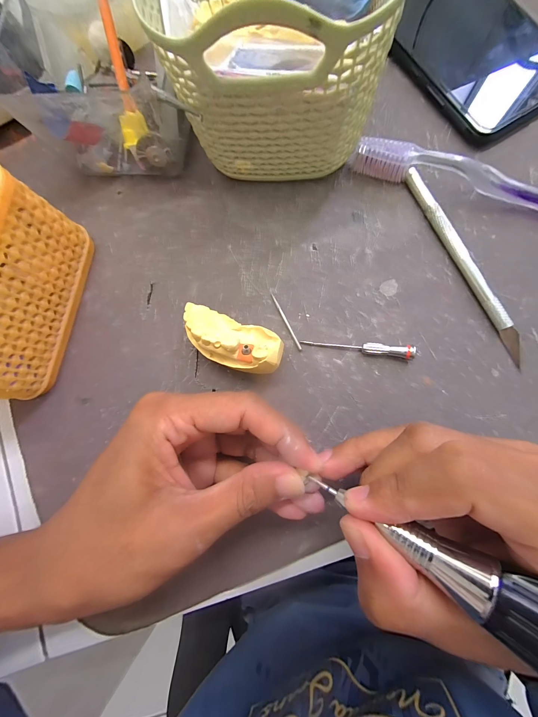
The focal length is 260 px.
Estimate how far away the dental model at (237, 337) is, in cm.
16.1
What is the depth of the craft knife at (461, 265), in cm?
16.1
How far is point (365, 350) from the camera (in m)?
0.16
